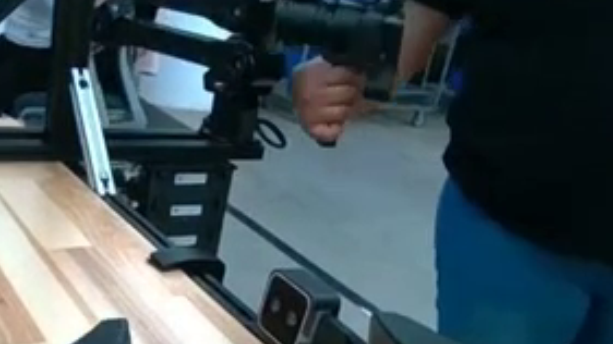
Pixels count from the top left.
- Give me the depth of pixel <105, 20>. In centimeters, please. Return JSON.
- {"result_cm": 94}
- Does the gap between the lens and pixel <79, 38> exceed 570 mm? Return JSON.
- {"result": true}
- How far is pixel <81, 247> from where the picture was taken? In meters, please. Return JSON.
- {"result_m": 0.58}
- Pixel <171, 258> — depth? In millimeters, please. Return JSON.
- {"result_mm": 581}
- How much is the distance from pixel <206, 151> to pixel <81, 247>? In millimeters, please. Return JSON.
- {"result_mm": 363}
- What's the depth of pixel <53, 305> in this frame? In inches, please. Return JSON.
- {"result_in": 19}
